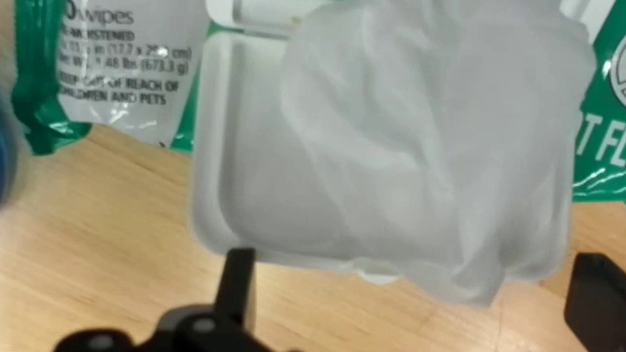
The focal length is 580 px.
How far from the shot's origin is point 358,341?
0.876ft

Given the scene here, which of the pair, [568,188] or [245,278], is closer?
[245,278]

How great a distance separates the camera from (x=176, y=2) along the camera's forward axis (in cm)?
15.5

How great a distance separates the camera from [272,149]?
0.15 meters

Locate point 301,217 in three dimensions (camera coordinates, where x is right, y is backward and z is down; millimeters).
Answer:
(-3, -155, 11)

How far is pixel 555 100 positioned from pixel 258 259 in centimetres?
8.4

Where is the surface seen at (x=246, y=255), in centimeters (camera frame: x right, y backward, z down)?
(-1.7, -14.7, 2.0)

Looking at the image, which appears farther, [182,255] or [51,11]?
[182,255]

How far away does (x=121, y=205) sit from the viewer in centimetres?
23.9

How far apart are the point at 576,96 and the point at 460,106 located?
0.091 feet

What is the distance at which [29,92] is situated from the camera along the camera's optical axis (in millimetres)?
175

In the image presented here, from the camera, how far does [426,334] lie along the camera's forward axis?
0.27 m

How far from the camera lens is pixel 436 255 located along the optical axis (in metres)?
0.15

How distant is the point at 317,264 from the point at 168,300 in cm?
12.8

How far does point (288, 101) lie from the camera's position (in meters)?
0.15

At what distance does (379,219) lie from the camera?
0.16m

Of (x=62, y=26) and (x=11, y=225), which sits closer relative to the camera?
(x=62, y=26)

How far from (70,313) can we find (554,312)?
0.731ft

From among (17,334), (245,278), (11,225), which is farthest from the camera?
(17,334)

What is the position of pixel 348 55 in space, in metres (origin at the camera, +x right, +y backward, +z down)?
(0.009, -0.143, -0.029)

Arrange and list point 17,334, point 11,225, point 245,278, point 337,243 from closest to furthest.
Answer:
point 245,278 < point 337,243 < point 11,225 < point 17,334

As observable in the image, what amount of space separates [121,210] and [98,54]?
9.5cm

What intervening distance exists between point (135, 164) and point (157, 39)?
0.08 meters
